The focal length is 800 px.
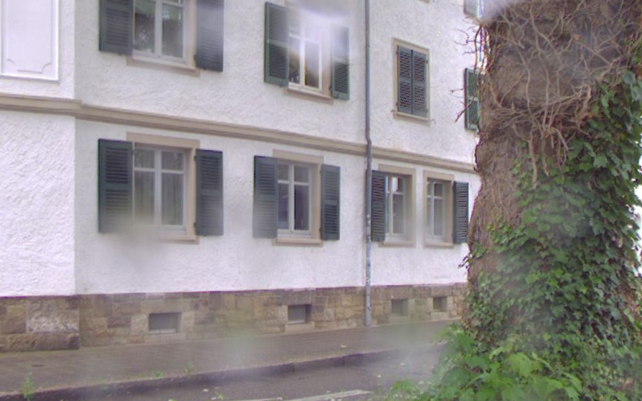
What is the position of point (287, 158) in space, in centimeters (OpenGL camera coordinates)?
(-69, 81, -1635)

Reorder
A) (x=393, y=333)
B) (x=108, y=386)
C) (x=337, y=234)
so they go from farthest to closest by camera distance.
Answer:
(x=337, y=234) → (x=393, y=333) → (x=108, y=386)

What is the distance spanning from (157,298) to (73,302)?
174 cm

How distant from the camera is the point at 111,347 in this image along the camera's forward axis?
12.6 m

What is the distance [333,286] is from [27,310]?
6921 mm

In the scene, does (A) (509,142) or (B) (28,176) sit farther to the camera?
(B) (28,176)

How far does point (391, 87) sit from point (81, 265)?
29.4ft

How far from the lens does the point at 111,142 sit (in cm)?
1323

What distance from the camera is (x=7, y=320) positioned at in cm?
1173

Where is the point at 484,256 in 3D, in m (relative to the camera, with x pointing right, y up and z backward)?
(1.00, -0.34, -5.12)

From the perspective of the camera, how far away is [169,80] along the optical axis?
1412 centimetres

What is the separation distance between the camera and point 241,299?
14923 mm

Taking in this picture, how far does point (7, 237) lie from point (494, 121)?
900cm

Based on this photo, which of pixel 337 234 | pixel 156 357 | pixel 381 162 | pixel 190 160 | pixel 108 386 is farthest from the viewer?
pixel 381 162

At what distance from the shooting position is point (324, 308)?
1664 cm

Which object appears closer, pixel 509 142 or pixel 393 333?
pixel 509 142

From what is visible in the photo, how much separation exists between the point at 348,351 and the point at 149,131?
4.96 m

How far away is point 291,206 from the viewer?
1646 centimetres

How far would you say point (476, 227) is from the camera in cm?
532

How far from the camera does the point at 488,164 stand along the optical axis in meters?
5.27

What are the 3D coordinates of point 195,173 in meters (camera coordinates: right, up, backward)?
(-2.27, 0.48, -14.41)

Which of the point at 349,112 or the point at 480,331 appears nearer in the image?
the point at 480,331

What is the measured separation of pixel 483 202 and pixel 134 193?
9.40m
